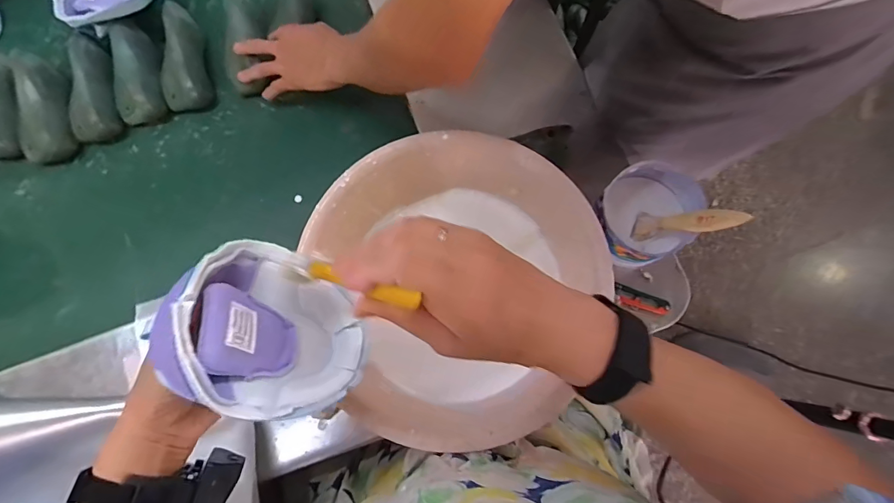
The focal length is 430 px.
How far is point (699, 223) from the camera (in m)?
0.45
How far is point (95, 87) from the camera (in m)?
0.61
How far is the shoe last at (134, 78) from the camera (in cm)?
64.5
